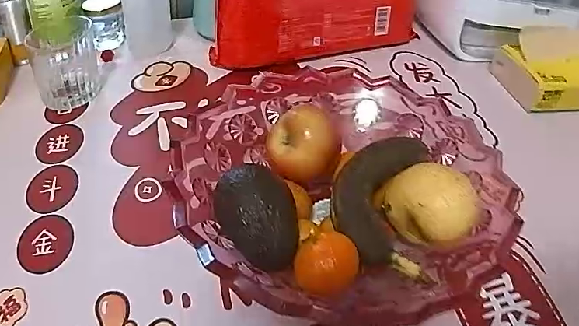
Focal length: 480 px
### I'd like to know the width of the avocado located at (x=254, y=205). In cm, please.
7.3 centimeters

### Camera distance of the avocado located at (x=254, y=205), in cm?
31.9 centimeters

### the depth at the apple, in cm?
37.8 centimeters

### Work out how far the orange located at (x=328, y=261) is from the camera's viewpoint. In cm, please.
31.6 centimeters

